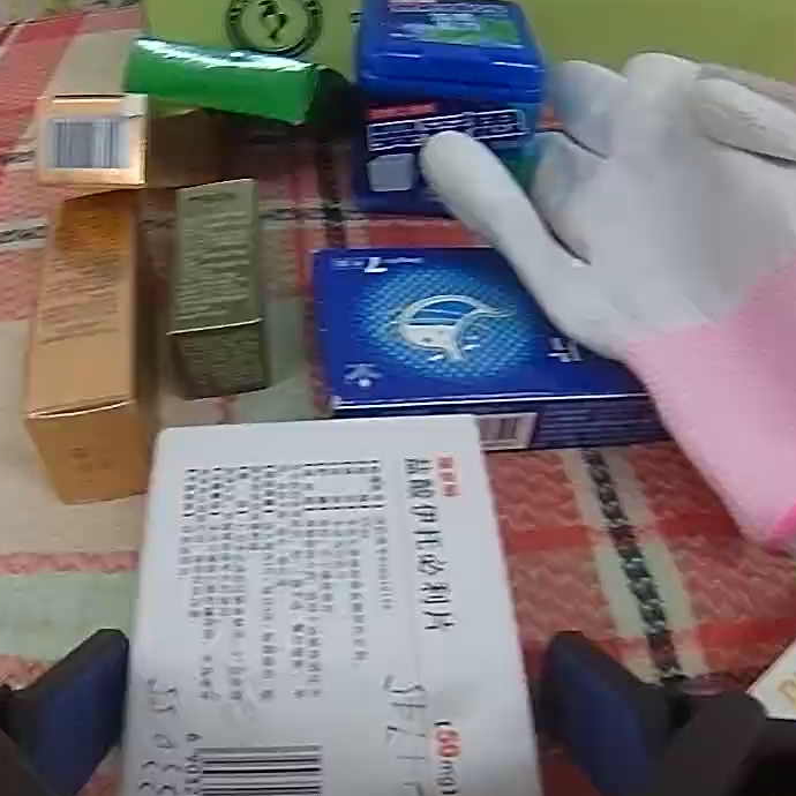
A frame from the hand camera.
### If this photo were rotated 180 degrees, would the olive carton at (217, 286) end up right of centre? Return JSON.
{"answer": "yes"}

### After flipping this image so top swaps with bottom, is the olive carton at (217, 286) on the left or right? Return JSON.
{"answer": "left"}

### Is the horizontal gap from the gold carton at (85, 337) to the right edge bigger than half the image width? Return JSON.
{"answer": "yes"}

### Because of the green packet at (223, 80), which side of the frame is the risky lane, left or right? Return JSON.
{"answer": "left"}

